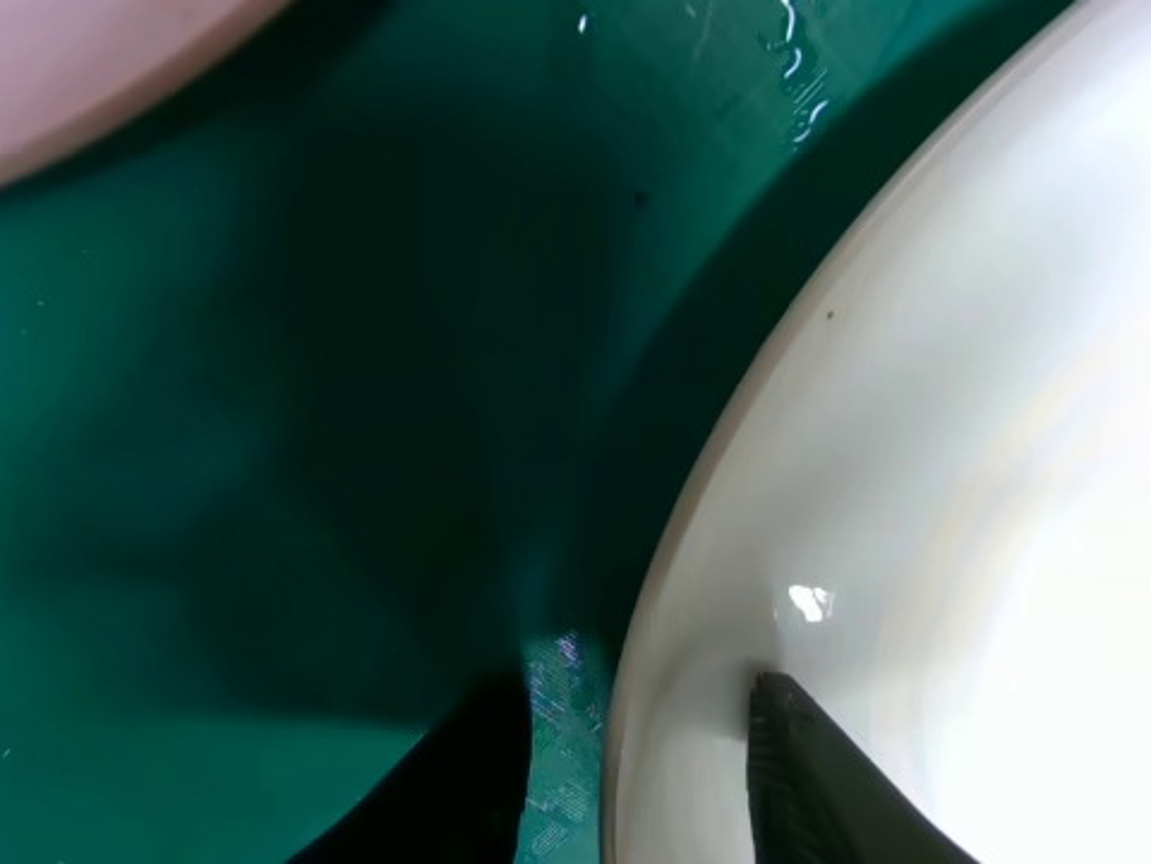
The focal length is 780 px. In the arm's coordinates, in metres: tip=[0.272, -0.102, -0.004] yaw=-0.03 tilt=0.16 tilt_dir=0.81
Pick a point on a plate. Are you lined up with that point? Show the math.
Plate: pixel (1037, 517)
Where the gripper would land: (631, 709)
Error right in the image: about 0.049 m
Error up in the image: about 0.023 m
Image right, in the arm's axes = (cos(yaw), sin(yaw)) = (cos(-0.03), sin(-0.03)) = (1.000, -0.030)
Image up, in the arm's axes = (-sin(yaw), cos(yaw)) = (0.030, 1.000)
Move = error right * image right + error up * image up = 0.049 * (1.000, -0.030) + 0.023 * (0.030, 1.000) = (0.050, 0.022) m
Target = tip + move = (0.272, -0.102) + (0.050, 0.022) = (0.322, -0.080) m
Length of the move = sqrt(0.050^2 + 0.022^2) = 0.055 m
Lined up (within 0.02 m)? 0.055 >= 0.02, so no
